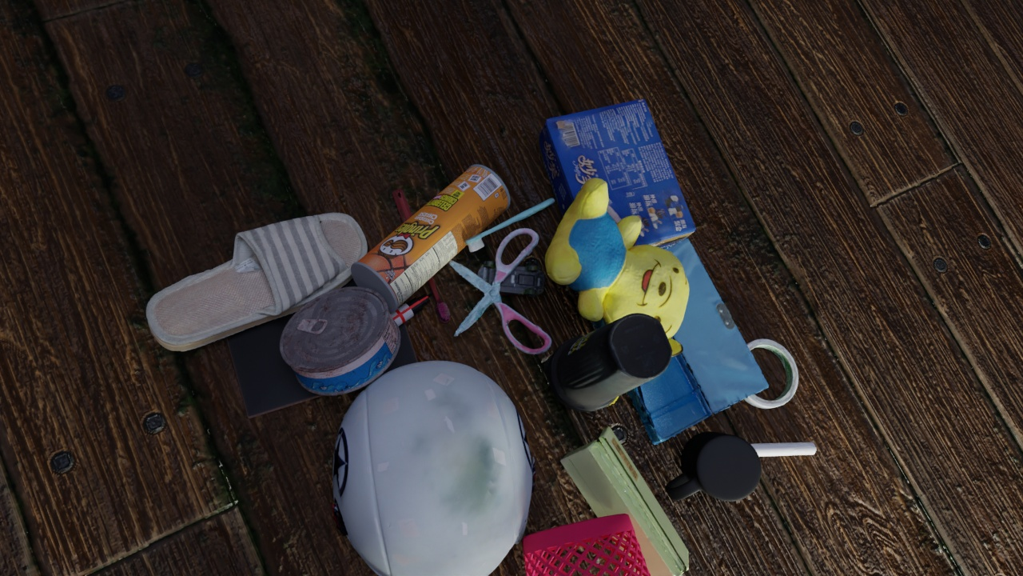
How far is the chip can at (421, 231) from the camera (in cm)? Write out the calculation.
Edges: (370, 288), (498, 176)
Actual span across the line of sight ≈ 21.3 cm
Span in pixels = √((498 − 370)² + (288 − 176)²) = 170 px
Focal length ≈ 730 px
Depth = focal length × actual span / span in pixels = 730 × 21.3 / 170 = 91.5 cm
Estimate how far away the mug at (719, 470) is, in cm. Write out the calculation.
Edges: (668, 482), (758, 482)
Actual span across the line of sight ≈ 11.3 cm
Span in pixels = 758 − 668 = 90 px
Depth = focal length × actual span / span in pixels = 730 × 11.3 / 90 = 91.7 cm
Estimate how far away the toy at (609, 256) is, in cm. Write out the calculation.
Edges: (559, 222), (681, 348)
Actual span across the line of sight ≈ 21.8 cm
Span in pixels = √((681 − 559)² + (348 − 222)²) = 175 px
Depth = focal length × actual span / span in pixels = 730 × 21.8 / 175 = 90.9 cm
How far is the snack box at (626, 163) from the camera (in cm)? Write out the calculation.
Edges: (606, 106), (652, 245)
Actual span across the line of sight ≈ 20.2 cm
Span in pixels = √((652 − 606)² + (245 − 106)²) = 146 px
Depth = focal length × actual span / span in pixels = 730 × 20.2 / 146 = 101.0 cm
